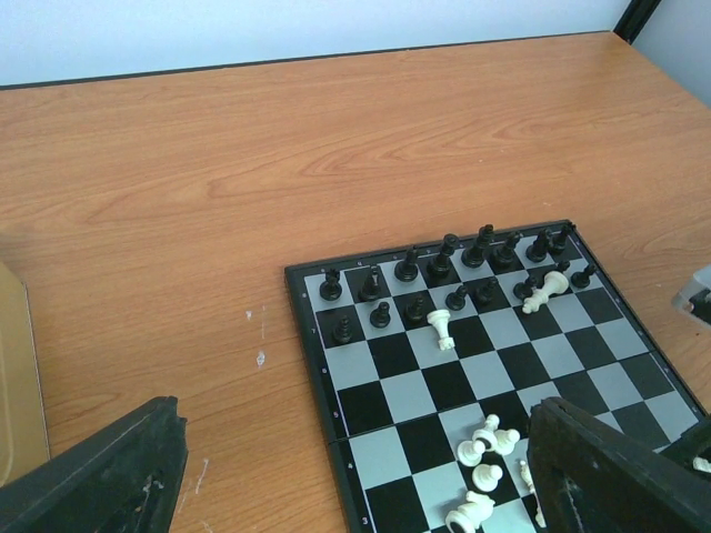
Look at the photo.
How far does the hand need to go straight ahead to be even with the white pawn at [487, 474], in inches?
The white pawn at [487, 474] lies ahead of the gripper tips, along the gripper axis, by 4.6 in.
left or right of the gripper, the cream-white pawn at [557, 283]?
From the hand's current position, the cream-white pawn at [557, 283] is to the right.
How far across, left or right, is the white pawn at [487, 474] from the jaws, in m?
Measured sideways from the fingers, the position of the white pawn at [487, 474] is 0.080 m right.
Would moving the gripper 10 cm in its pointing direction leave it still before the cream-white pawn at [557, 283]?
Yes.
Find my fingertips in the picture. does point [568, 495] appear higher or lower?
In the picture, point [568, 495] appears lower than the fingertips.
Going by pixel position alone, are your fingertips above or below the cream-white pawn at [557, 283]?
The fingertips appear below the cream-white pawn at [557, 283] in the image.
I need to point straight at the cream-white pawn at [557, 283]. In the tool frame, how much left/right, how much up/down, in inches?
The alignment correction needed for the cream-white pawn at [557, 283] in gripper coordinates is 6.5 in right and 3.5 in down.
